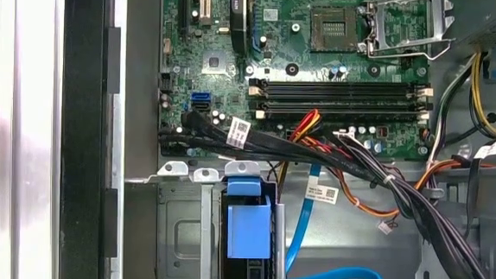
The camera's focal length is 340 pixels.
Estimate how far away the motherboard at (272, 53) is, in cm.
30.9
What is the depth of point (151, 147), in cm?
28.2
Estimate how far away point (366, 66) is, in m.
0.31
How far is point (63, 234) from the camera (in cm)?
15.3
